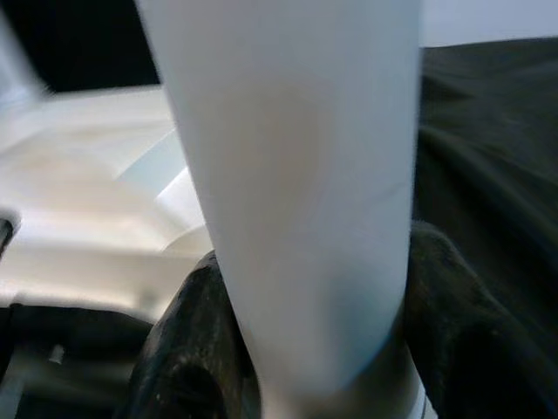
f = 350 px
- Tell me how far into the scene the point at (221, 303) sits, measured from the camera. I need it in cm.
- ~6.2 cm
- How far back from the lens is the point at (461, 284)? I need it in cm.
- ~5.9 cm
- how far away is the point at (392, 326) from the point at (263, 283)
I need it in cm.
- ~2.6 cm
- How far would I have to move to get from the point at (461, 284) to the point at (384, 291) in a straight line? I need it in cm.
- ~1.3 cm
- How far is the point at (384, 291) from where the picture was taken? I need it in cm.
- ~6.0 cm
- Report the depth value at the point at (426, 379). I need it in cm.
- ~6.1 cm
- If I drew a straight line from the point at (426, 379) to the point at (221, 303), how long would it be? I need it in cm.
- ~3.8 cm
